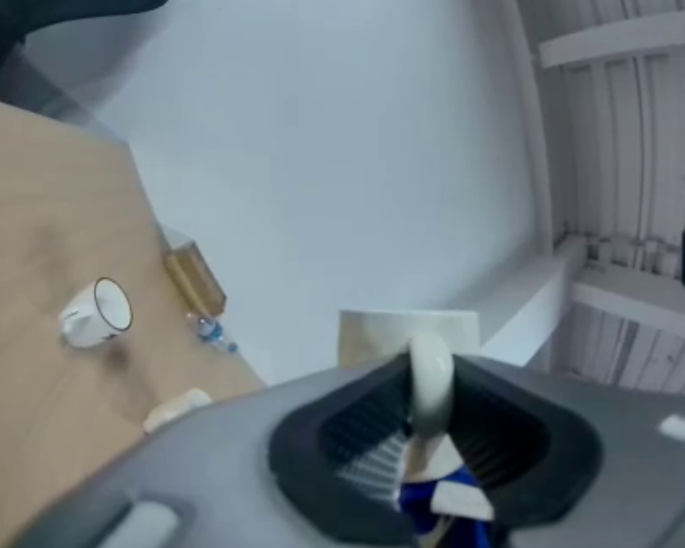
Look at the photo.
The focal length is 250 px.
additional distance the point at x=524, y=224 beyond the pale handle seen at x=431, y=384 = 46.7 in.
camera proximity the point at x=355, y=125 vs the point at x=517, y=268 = The point at x=355, y=125.
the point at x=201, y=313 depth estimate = 29.7 in.
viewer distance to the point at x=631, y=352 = 49.0 in.
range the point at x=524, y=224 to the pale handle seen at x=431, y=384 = 64.6 in.
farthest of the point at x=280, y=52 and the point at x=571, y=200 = The point at x=571, y=200.
